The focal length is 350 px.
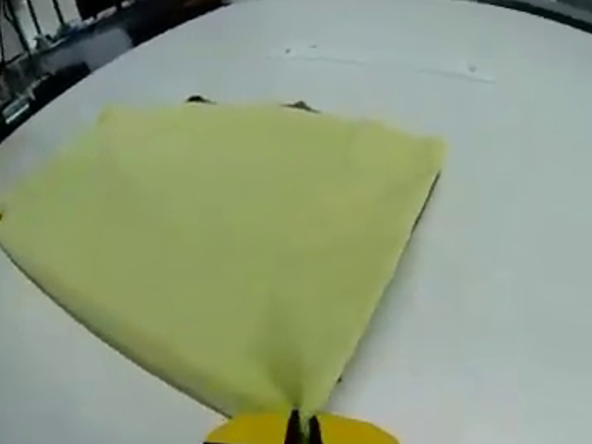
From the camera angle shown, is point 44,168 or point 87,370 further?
point 44,168

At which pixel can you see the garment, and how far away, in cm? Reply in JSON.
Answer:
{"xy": [228, 233], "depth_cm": 18.1}

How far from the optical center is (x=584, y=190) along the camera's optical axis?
181 millimetres

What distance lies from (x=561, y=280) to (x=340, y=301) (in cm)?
11.7

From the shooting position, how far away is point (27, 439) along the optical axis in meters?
0.114

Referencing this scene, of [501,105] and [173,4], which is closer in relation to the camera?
[501,105]

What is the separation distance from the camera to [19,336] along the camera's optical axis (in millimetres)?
162

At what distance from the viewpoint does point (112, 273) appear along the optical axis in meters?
0.177

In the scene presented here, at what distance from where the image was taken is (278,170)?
0.213 m

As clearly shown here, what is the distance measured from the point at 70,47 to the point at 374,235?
8.803 ft

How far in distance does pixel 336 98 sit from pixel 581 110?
25.9 centimetres

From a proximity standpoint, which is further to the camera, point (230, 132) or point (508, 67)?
point (508, 67)

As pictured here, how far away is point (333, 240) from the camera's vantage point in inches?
6.52

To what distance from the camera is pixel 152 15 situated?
5.814ft

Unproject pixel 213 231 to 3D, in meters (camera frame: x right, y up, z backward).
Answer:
(-0.044, -0.005, -0.184)

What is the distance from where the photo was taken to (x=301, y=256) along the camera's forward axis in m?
0.161

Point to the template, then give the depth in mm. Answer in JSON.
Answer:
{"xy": [195, 98], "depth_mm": 344}

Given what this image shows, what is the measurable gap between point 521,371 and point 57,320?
242 mm

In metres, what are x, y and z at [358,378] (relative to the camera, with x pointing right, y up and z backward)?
(0.025, -0.061, -0.127)
